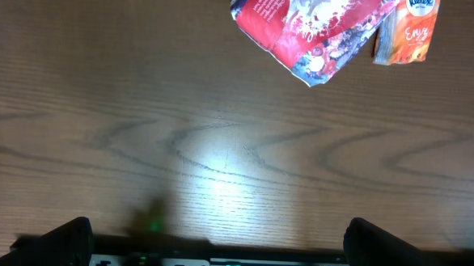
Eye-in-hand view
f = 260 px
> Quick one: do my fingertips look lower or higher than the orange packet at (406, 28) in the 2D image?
Lower
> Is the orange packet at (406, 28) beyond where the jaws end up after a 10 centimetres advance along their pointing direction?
Yes
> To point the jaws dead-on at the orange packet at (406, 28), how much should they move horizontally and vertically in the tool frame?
19.4 centimetres to the right, then 5.7 centimetres up
